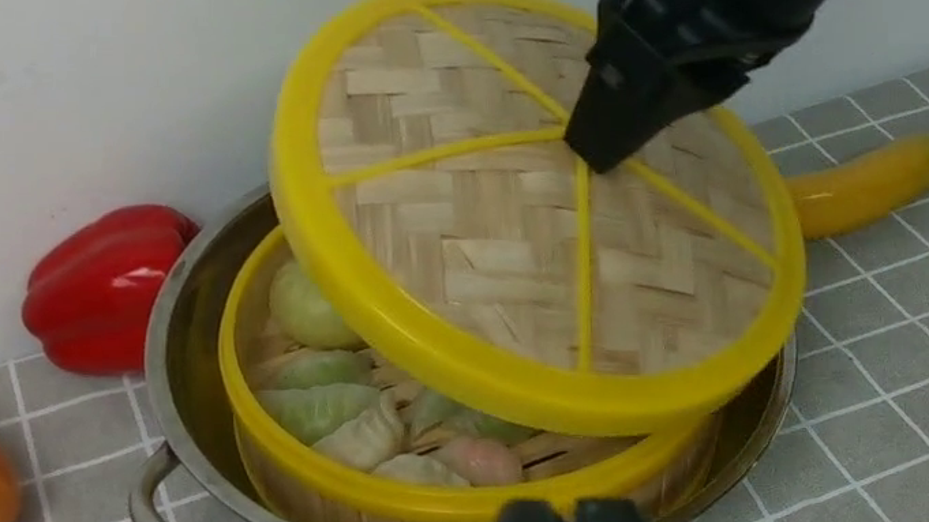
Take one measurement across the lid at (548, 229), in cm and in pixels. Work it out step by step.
Physical size ≈ 19.2 cm
Edges: (298, 59), (758, 371)
Apparent size = √((758 − 298)² + (371 − 59)²) = 556 px
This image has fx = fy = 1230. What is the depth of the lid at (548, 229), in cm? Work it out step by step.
Depth = focal length × physical size / apparent size = 1230 × 19.2 / 556 = 42.5 cm
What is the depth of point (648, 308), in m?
0.42
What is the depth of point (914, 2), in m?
0.77
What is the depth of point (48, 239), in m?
0.58
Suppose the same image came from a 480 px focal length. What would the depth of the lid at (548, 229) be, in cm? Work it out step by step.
Depth = focal length × physical size / apparent size = 480 × 19.2 / 556 = 16.6 cm
